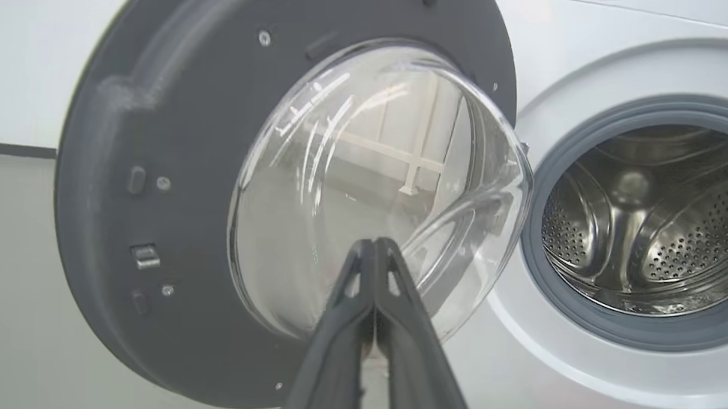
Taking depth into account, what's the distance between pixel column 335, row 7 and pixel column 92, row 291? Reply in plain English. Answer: Straight-line distance, pixel column 335, row 7 to pixel column 92, row 291: 9.5 inches.
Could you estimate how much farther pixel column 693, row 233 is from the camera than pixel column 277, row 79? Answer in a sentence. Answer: In this image, pixel column 693, row 233 is behind pixel column 277, row 79 by roughly 18.4 inches.
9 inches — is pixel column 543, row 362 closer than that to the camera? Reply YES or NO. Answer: NO
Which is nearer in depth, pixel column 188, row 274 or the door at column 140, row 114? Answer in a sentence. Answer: Measured from the camera, the closer of pixel column 188, row 274 and the door at column 140, row 114 is the door at column 140, row 114.
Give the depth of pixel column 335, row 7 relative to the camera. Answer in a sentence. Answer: Along the camera's viewing axis, pixel column 335, row 7 is 9.9 inches out.
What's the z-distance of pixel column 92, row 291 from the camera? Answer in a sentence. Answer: Pixel column 92, row 291 is at a depth of 8.7 inches.
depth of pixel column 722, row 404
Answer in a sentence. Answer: Seen from the camera, pixel column 722, row 404 lies at a depth of 17.6 inches.
